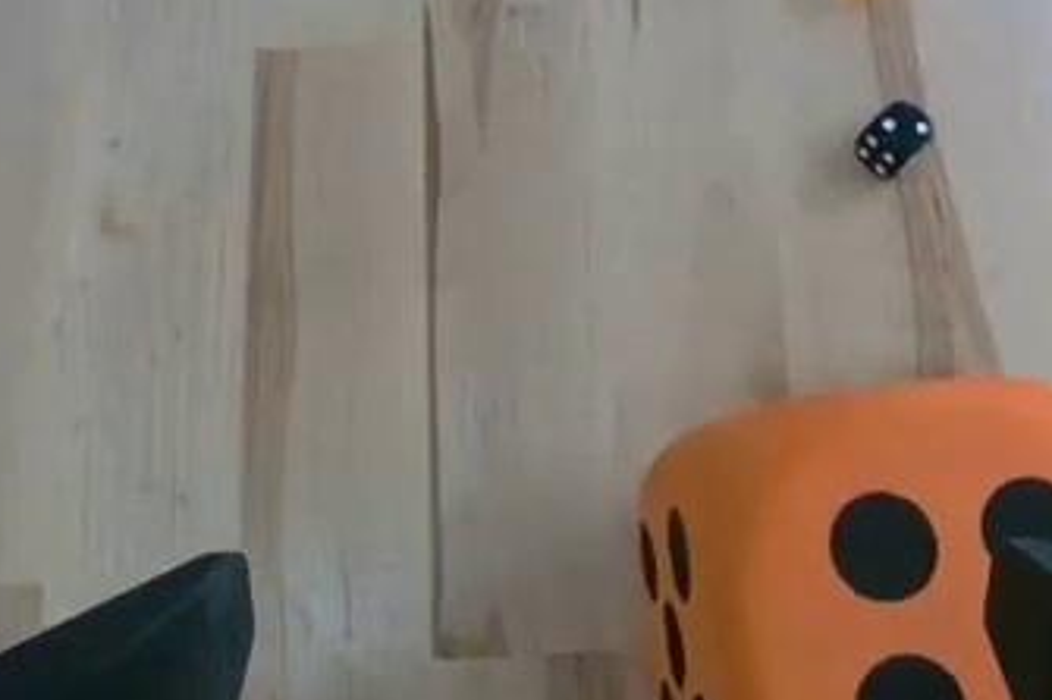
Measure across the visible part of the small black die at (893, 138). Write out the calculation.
True size ~ 1.9 cm
Endpoints: (865, 167), (922, 110)
Size in pixels = sqrt((922 - 865)**2 + (167 - 110)**2) = 81 px
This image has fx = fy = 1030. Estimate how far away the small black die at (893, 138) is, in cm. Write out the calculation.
Depth = focal length * true size / size in pixels = 1030 * 1.9 / 81 = 24.2 cm
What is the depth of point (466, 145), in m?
0.260
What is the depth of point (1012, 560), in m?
0.105
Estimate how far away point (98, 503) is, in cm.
23.4
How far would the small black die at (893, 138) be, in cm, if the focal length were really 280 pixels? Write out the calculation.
Depth = focal length * true size / size in pixels = 280 * 1.9 / 81 = 6.6 cm
